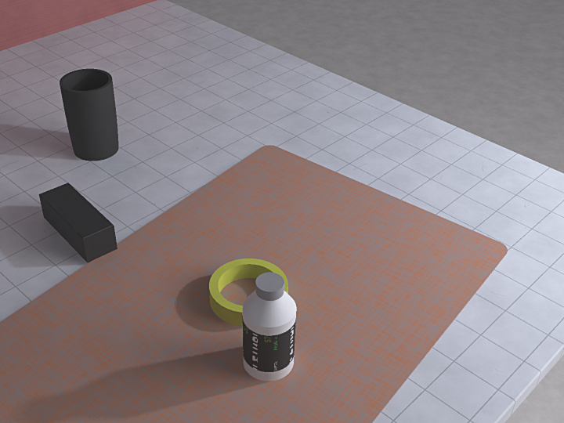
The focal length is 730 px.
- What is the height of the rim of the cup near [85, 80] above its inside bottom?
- 12 centimetres.
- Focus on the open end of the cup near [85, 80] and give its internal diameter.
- 7 centimetres.
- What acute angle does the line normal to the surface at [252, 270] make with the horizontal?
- 0°.
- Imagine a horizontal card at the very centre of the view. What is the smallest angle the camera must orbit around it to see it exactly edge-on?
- 37°.
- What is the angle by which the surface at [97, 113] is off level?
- 89°.
